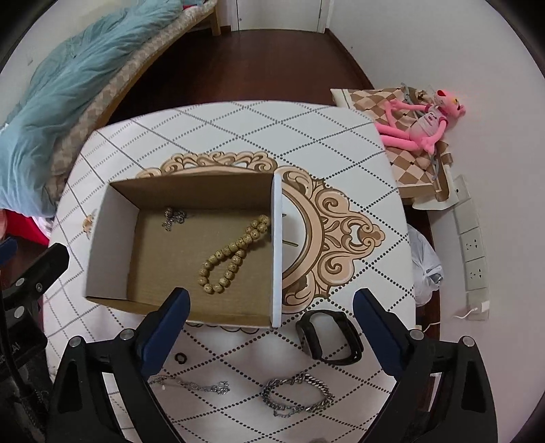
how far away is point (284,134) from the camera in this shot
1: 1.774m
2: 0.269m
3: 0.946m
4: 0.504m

2

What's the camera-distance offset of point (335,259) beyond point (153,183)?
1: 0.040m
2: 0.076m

1

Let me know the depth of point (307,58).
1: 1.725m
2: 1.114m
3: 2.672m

2

